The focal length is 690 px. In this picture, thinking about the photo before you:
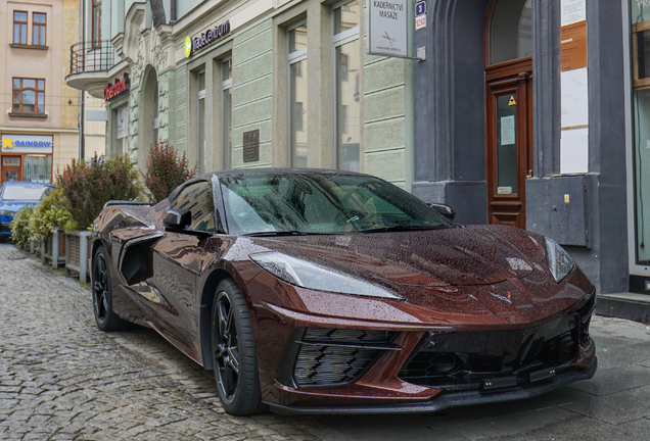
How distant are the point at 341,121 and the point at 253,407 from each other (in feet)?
25.7

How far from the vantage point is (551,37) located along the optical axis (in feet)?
21.4

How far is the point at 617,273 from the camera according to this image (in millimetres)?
6113

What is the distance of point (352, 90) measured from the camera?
10.3 meters

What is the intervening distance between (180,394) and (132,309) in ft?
4.83

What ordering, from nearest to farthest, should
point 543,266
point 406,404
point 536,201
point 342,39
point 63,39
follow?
point 406,404, point 543,266, point 536,201, point 342,39, point 63,39

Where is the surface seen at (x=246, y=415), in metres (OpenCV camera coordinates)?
(-0.38, 0.94, 3.32)

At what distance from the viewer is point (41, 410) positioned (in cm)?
353

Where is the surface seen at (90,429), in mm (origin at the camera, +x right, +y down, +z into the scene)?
(-1095, 976, 3217)

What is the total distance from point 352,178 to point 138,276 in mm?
1699

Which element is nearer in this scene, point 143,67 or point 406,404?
point 406,404

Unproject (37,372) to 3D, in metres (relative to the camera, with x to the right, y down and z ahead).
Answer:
(-1.80, 0.95, 4.31)

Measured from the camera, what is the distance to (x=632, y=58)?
6.21 meters

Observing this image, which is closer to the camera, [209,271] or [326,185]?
[209,271]

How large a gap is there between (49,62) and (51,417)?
3988 centimetres

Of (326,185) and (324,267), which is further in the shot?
(326,185)

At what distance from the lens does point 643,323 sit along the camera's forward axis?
5.49 metres

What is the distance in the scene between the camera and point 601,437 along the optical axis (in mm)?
2938

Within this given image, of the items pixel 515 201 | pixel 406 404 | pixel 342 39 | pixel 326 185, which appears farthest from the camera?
pixel 342 39

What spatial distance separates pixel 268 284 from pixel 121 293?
102 inches

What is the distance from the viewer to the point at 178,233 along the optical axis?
4246mm

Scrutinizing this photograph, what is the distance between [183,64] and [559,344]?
47.8 feet

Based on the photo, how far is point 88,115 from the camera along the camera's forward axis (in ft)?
73.2
